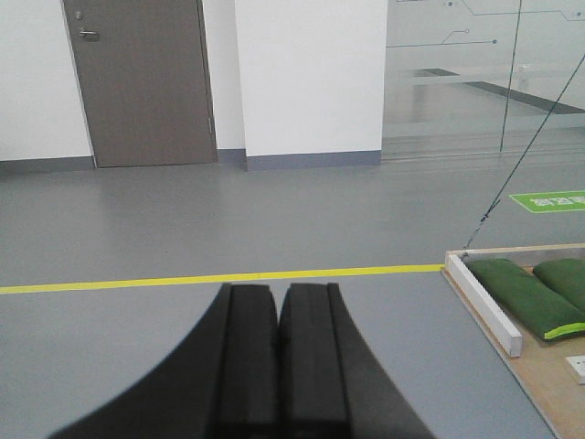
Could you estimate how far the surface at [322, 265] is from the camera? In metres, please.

1.92 metres.

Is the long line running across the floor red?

No, it's yellow.

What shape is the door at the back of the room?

The door is a tall rectangle.

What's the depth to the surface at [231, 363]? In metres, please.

0.09 metres.

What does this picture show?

It shows a room with a grey floor, a closed door and white walls at the back, dark gripper fingers in the foreground, and green cushion-like objects in a tray on the right.

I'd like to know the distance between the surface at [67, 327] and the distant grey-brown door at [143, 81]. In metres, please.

2.04 metres.

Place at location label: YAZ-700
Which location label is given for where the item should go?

The item should go to the location labelled YAZ-700.

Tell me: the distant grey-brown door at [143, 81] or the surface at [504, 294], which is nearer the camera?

The surface at [504, 294].

